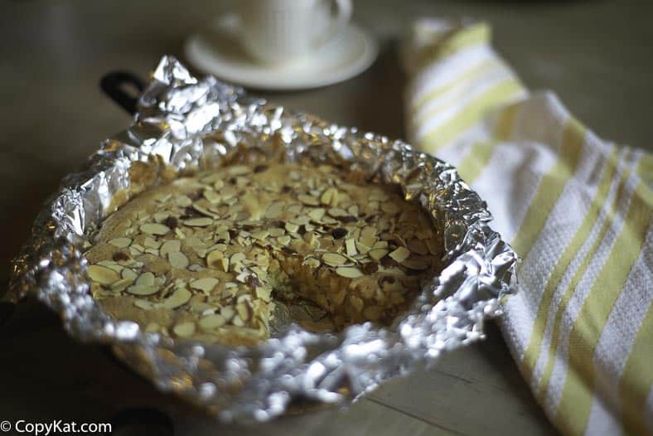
How far off is the golden brown cake from whoever took this picture? Tell me briefly.
Depth: 63.1 centimeters.

How far off is the skillet handle located at (121, 89) from whoever took this picture? Tell me briefly.
Depth: 76.2 centimeters.

How far off is the point at (592, 79) from whoever took this picture? Tell me briefly.
Depth: 92.8 centimeters.

How far off is the white saucer from whoever took this picture? Tell me briefly.
Depth: 86.8 centimeters.

How far off is the point at (394, 238) from whoever took this picture? Tell me briefly.
Depth: 63.3 centimeters.

How far off is the point at (70, 97) from whoever took this picture? Tell me briefly.
Depth: 85.3 centimeters.

how far between the golden brown cake located at (262, 253) and the white saucer located at (281, 76)
Tell me briefly.
Around 27.7 centimeters, point to point.

depth from camera for the point at (36, 119)
Answer in a sentence.
The point at (36, 119) sits about 81.7 centimeters away.

